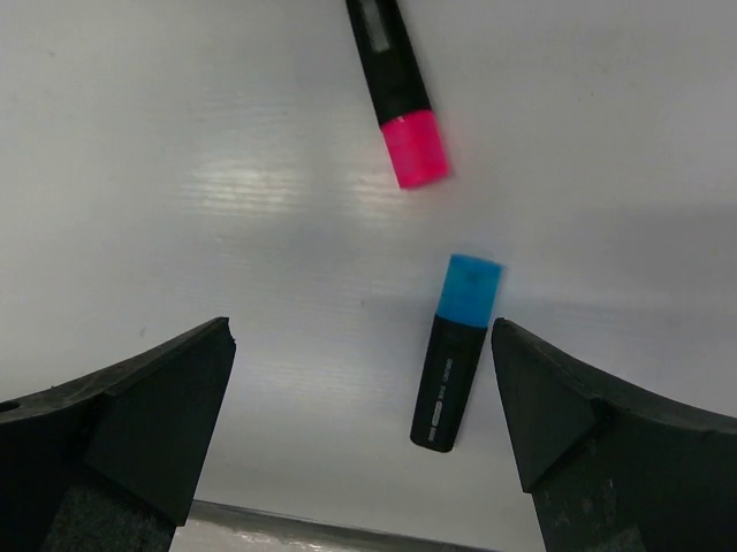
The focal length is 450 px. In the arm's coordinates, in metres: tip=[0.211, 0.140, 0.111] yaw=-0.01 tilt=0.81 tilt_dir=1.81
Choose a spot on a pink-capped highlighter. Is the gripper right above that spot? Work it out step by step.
Pink-capped highlighter: at (405, 115)
Going straight down, the gripper lands at: (413, 291)
Gap right in the picture ≈ -0.002 m
Gap up in the picture ≈ 0.088 m
Picture right, in the arm's axes = (cos(yaw), sin(yaw)) = (cos(-0.01), sin(-0.01)) = (1.000, -0.010)
Picture up, in the arm's axes = (-sin(yaw), cos(yaw)) = (0.010, 1.000)
Move = gap right × picture right + gap up × picture up = -0.002 × (1.000, -0.010) + 0.088 × (0.010, 1.000) = (-0.001, 0.088) m
New position = tip + move = (0.211, 0.140) + (-0.001, 0.088) = (0.210, 0.228) m
Length of the move = √((-0.001)² + 0.088²) = 0.088 m
Lined up (within 0.02 m)? 0.088 ≥ 0.02, so no
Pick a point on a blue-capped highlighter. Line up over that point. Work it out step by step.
Blue-capped highlighter: at (472, 281)
Going straight down, the gripper lands at: (413, 291)
Gap right in the picture ≈ 0.031 m
Gap up in the picture ≈ 0.007 m
Picture right, in the arm's axes = (cos(yaw), sin(yaw)) = (cos(-0.01), sin(-0.01)) = (1.000, -0.010)
Picture up, in the arm's axes = (-sin(yaw), cos(yaw)) = (0.010, 1.000)
Move = gap right × picture right + gap up × picture up = 0.031 × (1.000, -0.010) + 0.007 × (0.010, 1.000) = (0.031, 0.007) m
New position = tip + move = (0.211, 0.140) + (0.031, 0.007) = (0.242, 0.147) m
Length of the move = √(0.031² + 0.007²) = 0.032 m
Already lined up (within 0.02 m)? 0.032 ≥ 0.02, so no
